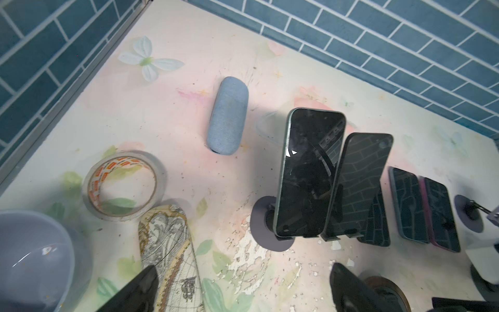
Suppose something hits the dark phone at pixel (316, 128) on the side next to the tape roll at pixel (127, 159). Does the dark phone at pixel (316, 128) move left or right in the image? Right
Suppose a tracker confused the two and placed the tape roll at pixel (127, 159) at the dark phone at pixel (316, 128)'s location. In the image, is its error toward the left or right? Right
